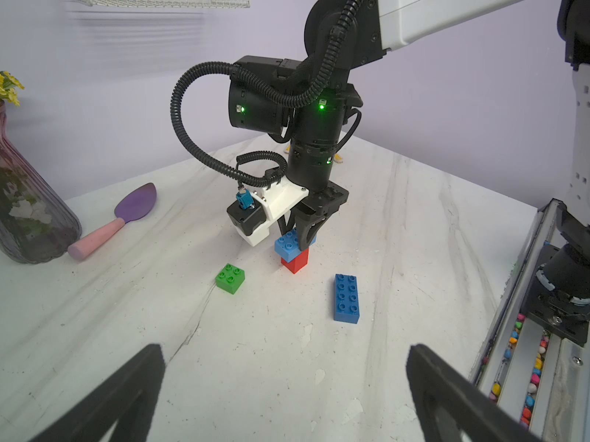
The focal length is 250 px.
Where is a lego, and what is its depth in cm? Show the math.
Pixel: (344, 283)
Edge pixels: (346, 275), (346, 322)
Apparent span = 322 - 275 = 47 px
Real span ≈ 6.6 cm
Depth = focal length · real span / apparent span = 250 · 6.6 / 47 = 35.1 cm
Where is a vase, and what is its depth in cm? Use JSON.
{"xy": [33, 224], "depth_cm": 37.7}
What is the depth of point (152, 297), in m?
0.37
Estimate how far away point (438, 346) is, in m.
0.33
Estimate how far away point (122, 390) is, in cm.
7.1
